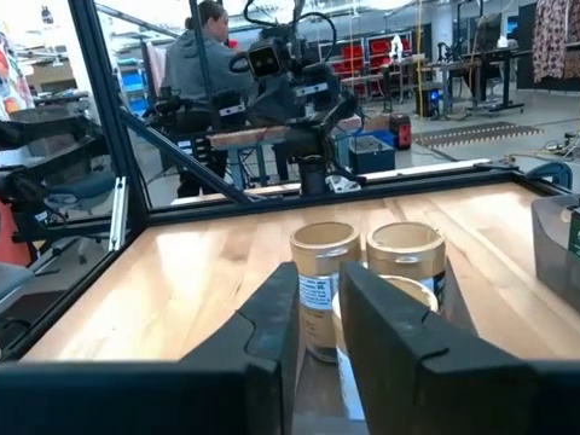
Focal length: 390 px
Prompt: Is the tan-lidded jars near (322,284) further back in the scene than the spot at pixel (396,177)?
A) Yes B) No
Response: B)

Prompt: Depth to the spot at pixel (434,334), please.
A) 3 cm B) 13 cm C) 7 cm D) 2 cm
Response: C)

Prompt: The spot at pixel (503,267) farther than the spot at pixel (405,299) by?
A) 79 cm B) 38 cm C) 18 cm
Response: B)

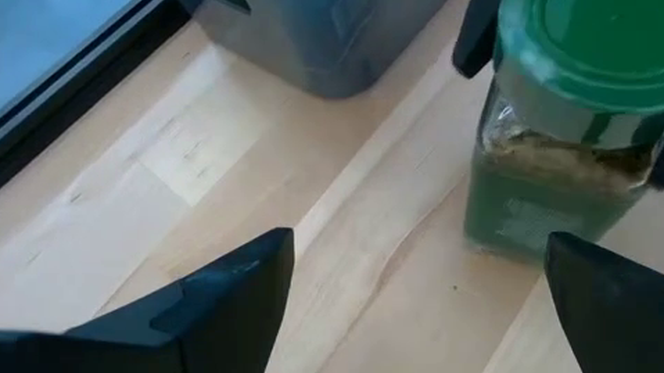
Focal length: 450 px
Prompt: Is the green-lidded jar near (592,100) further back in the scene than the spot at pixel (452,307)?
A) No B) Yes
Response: A)

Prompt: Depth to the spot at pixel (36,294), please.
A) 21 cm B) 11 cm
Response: A)

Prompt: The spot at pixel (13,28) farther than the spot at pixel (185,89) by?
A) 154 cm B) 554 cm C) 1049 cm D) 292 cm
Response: A)

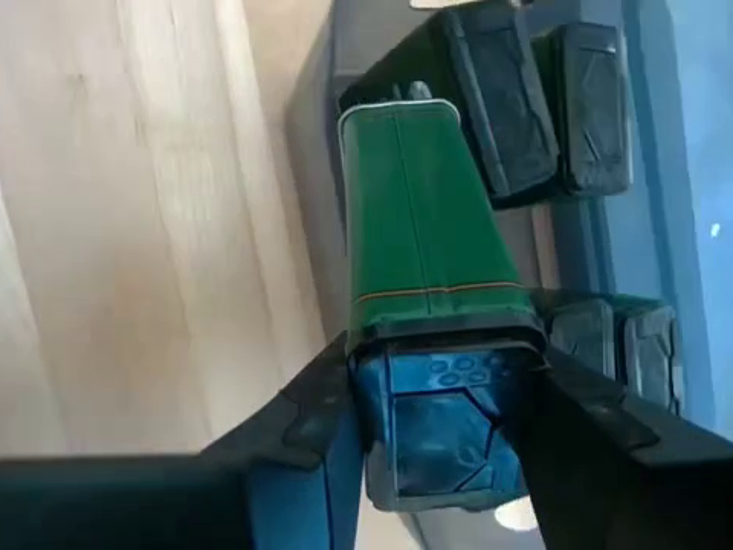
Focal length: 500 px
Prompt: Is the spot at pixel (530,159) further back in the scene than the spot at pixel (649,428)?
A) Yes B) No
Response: A)

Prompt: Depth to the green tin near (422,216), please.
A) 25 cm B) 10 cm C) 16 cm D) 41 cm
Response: B)

